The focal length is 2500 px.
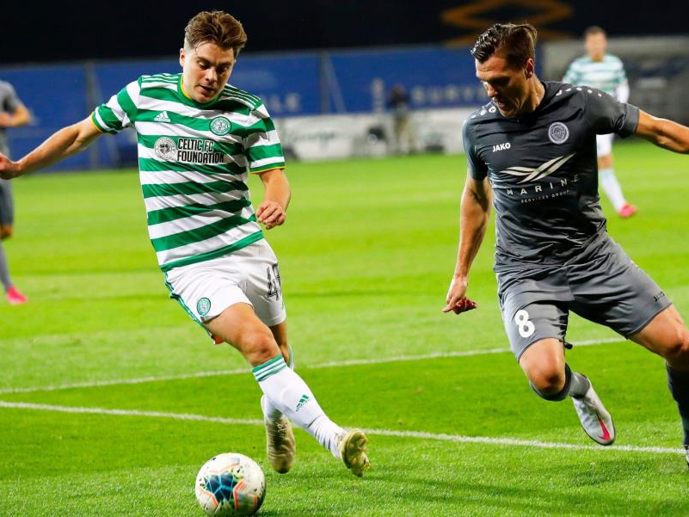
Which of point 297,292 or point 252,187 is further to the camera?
point 252,187

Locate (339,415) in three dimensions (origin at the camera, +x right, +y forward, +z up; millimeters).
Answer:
(-30, 14462, -906)

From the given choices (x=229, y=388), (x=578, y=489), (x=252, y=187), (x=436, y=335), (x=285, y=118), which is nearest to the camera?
(x=578, y=489)

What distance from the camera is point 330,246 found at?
31.0 meters

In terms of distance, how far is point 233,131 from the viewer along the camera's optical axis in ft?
37.4

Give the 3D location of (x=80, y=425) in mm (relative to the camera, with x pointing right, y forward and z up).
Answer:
(-1520, 14400, -961)

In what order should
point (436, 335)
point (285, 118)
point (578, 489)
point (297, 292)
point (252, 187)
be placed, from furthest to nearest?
point (285, 118), point (252, 187), point (297, 292), point (436, 335), point (578, 489)

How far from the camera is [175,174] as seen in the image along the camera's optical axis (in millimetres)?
11431

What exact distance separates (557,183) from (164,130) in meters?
1.82

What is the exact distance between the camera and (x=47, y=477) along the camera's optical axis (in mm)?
12039

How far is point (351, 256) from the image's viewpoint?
28.9 metres

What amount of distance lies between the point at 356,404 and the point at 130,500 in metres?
4.08

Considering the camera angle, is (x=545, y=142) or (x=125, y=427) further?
(x=125, y=427)

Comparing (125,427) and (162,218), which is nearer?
(162,218)

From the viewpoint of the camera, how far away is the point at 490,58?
10.8m

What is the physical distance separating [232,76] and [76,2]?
30.5 feet

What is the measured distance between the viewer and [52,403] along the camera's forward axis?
617 inches

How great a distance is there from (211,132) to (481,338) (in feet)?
25.5

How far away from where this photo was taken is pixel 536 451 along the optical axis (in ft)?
40.1

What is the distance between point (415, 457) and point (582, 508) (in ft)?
7.48

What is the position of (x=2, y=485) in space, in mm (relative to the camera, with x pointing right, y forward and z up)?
(-1616, 11814, -1072)

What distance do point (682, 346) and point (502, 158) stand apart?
4.07 feet

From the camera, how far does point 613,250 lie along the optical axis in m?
11.3
